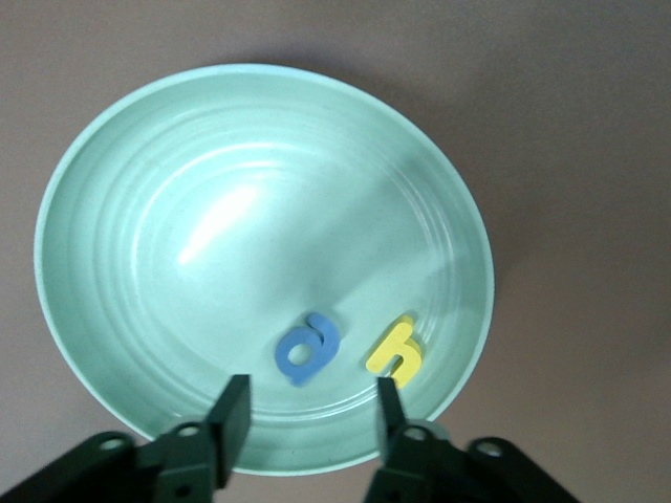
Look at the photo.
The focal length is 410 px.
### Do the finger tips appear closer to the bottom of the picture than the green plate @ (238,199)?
yes

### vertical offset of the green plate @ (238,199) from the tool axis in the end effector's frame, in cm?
up 8.6 cm

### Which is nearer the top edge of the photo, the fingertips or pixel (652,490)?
the fingertips

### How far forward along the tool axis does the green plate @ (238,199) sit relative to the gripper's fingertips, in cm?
approximately 2.7 cm

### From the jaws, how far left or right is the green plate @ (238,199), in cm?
left 3.5 cm

